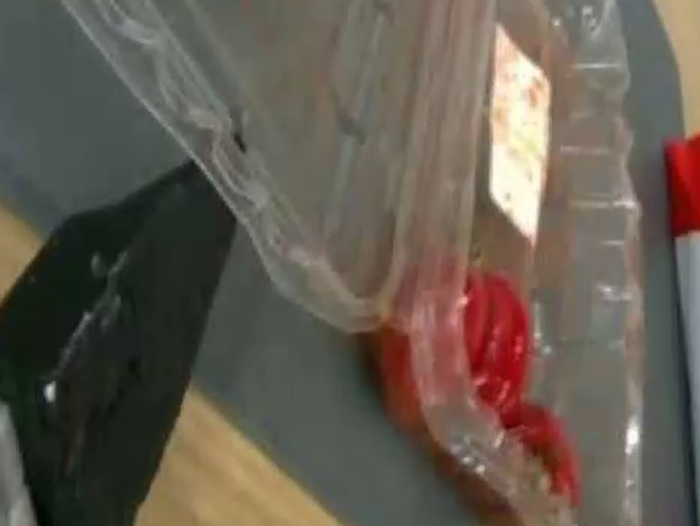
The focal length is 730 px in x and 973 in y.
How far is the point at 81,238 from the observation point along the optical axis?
95 millimetres

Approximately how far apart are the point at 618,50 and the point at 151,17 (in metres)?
0.195

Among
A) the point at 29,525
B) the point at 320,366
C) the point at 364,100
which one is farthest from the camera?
the point at 364,100

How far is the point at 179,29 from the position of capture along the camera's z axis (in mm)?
141

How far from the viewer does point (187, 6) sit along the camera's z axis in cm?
14.3

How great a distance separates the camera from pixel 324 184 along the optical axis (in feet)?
0.539

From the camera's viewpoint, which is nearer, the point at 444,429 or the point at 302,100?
the point at 444,429

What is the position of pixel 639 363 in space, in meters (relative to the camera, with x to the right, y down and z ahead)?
(0.087, 0.023, 0.210)

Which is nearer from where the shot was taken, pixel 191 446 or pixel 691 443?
pixel 191 446

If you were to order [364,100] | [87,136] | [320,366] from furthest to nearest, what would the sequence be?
[364,100]
[320,366]
[87,136]

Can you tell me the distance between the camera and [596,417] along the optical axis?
0.672 ft

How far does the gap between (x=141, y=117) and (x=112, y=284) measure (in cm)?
5.2

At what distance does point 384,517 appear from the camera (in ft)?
0.537

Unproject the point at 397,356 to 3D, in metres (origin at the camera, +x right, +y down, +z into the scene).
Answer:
(0.011, 0.016, 0.169)

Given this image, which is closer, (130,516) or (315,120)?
(130,516)

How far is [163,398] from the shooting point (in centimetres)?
10.2

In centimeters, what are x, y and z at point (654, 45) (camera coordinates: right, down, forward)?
(21.1, -11.3, 47.3)

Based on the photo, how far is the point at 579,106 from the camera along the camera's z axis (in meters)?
0.257

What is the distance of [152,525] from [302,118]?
0.228 ft

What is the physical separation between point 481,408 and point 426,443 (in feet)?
0.120

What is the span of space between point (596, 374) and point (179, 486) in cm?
13.0

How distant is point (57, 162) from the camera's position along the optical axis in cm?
12.1

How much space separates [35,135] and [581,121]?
0.189 meters
